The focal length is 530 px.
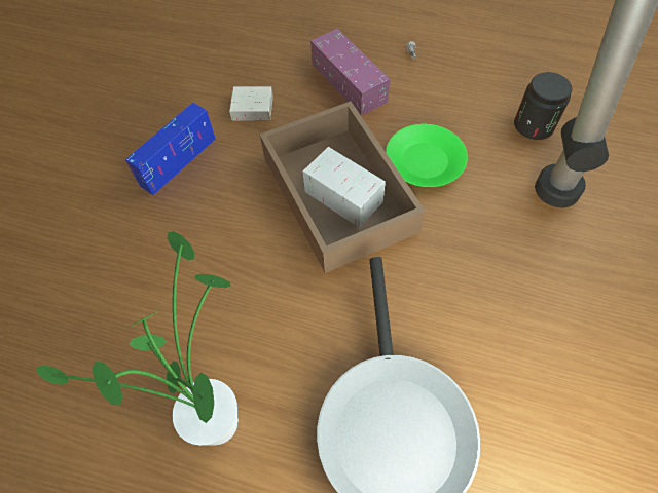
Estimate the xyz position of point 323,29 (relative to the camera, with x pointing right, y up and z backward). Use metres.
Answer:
(-0.014, 0.538, -1.311)

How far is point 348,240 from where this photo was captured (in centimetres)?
91.8

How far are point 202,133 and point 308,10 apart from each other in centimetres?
49.4

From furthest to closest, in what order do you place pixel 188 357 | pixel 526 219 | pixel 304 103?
pixel 304 103, pixel 526 219, pixel 188 357

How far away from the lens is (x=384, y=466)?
0.80 metres

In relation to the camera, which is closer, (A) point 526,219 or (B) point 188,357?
(B) point 188,357

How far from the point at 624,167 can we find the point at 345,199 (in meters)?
0.58

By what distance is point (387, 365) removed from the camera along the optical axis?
85.2 cm

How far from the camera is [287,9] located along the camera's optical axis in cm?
135.3

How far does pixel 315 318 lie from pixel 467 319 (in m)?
0.26

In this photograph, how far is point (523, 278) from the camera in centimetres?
95.5

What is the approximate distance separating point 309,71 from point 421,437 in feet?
2.75

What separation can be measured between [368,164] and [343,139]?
8.6 centimetres

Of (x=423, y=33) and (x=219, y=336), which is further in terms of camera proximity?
(x=423, y=33)

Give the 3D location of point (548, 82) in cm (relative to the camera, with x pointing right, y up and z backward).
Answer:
(43.0, 32.1, -104.0)

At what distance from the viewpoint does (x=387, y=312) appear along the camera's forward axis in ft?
2.86

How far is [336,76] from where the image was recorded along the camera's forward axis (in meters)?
1.17

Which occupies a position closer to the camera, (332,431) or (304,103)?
(332,431)

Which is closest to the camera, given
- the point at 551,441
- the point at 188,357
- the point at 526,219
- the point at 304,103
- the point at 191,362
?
the point at 188,357

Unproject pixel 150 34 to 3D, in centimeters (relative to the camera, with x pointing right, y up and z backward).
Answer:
(-44.4, 52.8, -131.9)

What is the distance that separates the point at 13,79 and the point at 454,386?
3.937 feet

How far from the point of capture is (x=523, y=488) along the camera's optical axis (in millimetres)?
784

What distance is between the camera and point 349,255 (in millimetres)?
955
